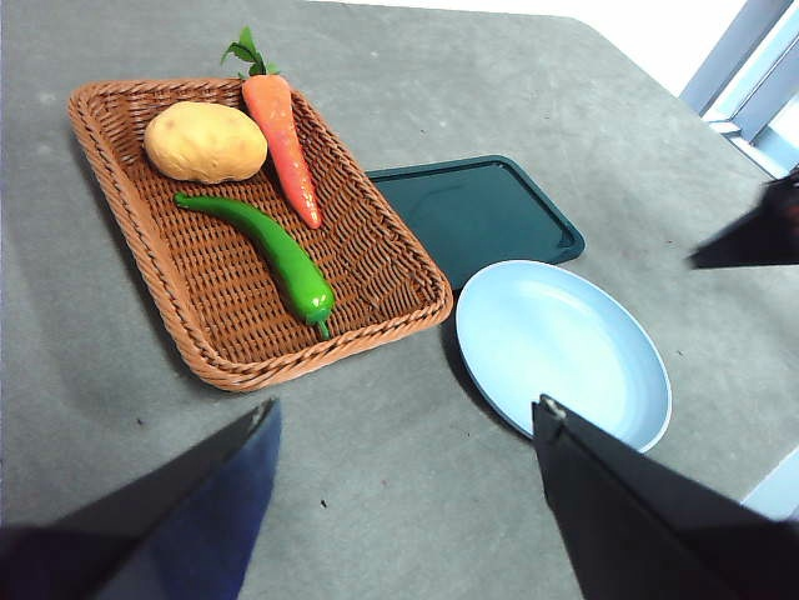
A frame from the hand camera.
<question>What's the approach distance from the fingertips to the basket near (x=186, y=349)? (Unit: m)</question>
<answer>0.179 meters</answer>
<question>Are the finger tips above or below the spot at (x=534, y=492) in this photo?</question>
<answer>above</answer>
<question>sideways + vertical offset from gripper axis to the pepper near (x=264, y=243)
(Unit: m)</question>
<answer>0.109 meters left, 0.037 meters down</answer>
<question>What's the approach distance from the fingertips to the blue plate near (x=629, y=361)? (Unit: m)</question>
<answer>0.356 meters</answer>
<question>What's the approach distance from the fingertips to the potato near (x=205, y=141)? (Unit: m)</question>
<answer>0.344 meters</answer>
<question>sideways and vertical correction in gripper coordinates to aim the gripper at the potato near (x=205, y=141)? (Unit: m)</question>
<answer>0.158 meters left, 0.033 meters up</answer>
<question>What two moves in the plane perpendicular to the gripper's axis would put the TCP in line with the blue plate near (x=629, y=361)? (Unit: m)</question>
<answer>0.203 meters right, 0.164 meters down</answer>
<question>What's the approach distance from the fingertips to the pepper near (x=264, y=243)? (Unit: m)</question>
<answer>0.301 meters</answer>
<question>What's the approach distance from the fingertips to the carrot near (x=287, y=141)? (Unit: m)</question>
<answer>0.381 meters</answer>
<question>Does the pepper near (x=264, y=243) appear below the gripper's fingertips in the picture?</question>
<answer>no</answer>
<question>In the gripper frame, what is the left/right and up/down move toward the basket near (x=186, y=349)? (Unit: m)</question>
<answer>0.127 meters left, 0.068 meters down</answer>
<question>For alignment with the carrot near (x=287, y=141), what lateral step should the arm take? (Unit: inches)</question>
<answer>4.0 inches left</answer>
